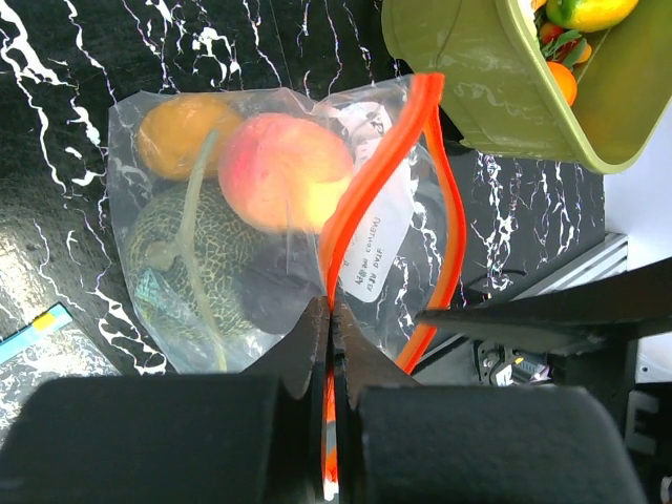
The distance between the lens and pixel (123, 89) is 31.5 centimeters.
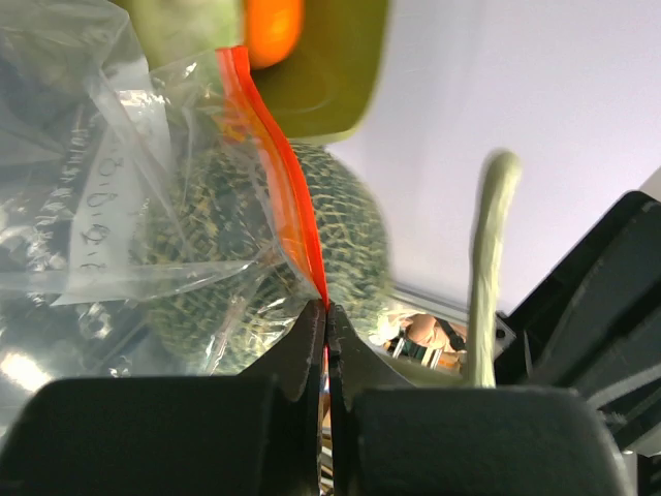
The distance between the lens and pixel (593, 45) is 43.7 centimeters.
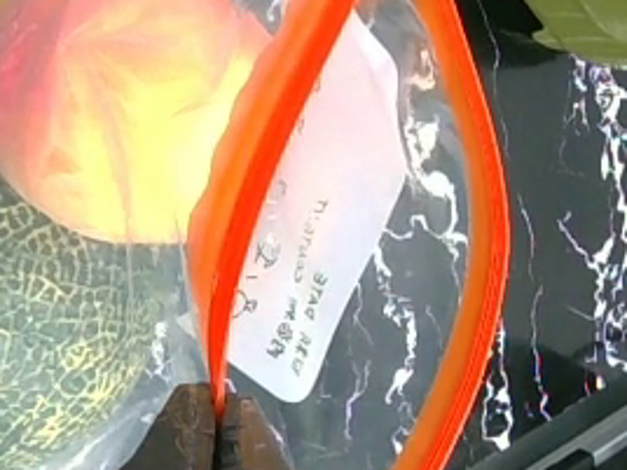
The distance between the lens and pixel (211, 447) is 11.4 centimeters.
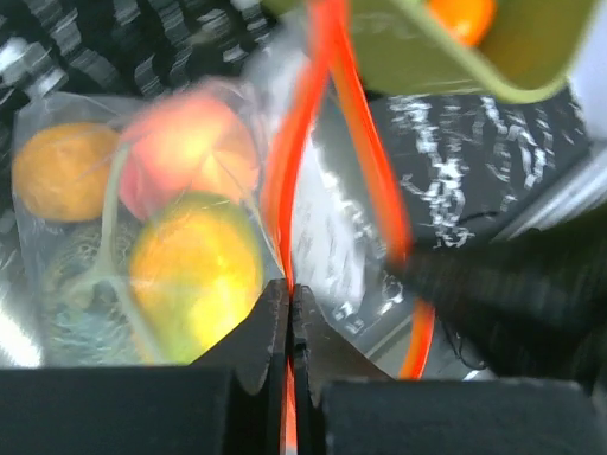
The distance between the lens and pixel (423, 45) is 30.2 centimeters.
